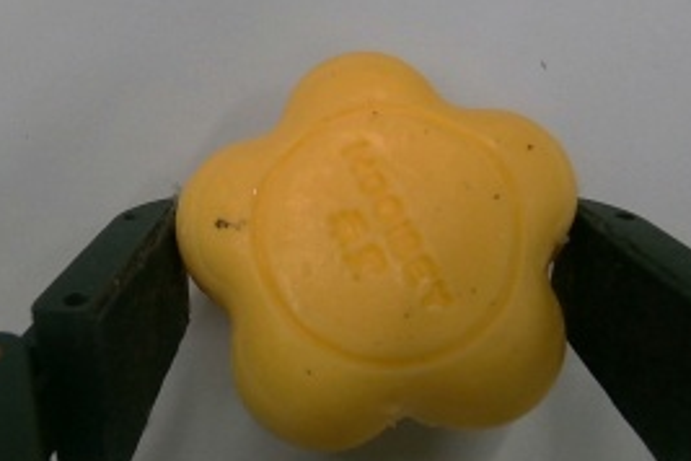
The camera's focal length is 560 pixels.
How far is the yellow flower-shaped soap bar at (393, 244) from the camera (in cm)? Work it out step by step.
Actual size ≈ 5.4 cm
Edge pixels: (192, 276), (571, 216)
Apparent size = √((571 − 192)² + (276 − 216)²) = 384 px
Depth = focal length × actual size ÷ apparent size = 560 × 5.4 ÷ 384 = 7.9 cm
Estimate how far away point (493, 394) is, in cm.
8.6
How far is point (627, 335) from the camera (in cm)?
7.8
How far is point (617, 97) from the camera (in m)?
0.12
